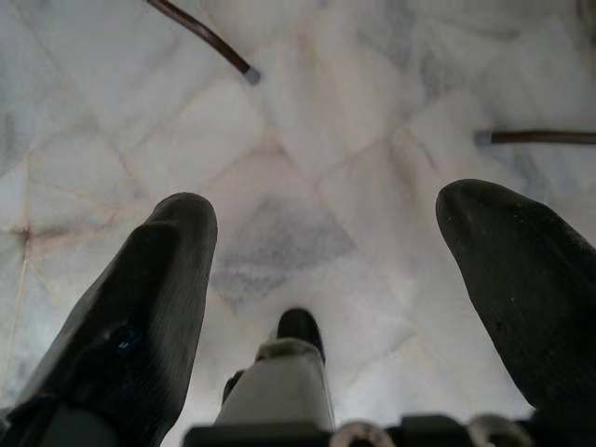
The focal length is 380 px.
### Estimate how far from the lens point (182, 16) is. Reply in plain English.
That's 638 millimeters.

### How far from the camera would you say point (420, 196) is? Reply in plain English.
Estimated at 676 millimeters.

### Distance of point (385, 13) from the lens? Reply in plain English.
It's roughly 729 millimeters from the lens.

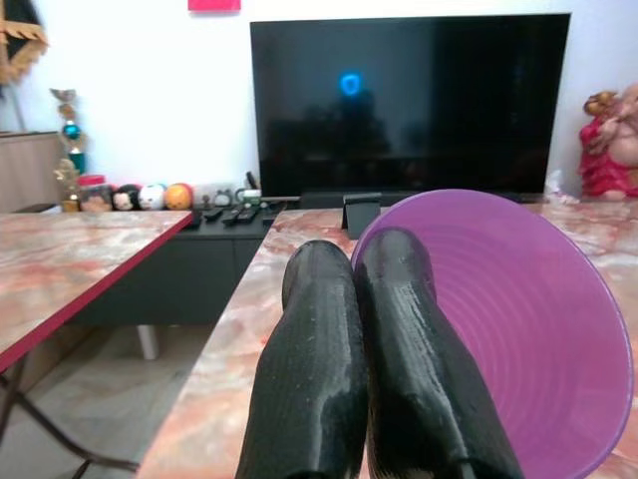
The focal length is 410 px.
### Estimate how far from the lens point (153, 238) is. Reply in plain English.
That's 804 millimeters.

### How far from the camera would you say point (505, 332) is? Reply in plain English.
Estimated at 131 millimeters.

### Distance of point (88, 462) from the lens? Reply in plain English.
It's roughly 1029 millimeters from the lens.

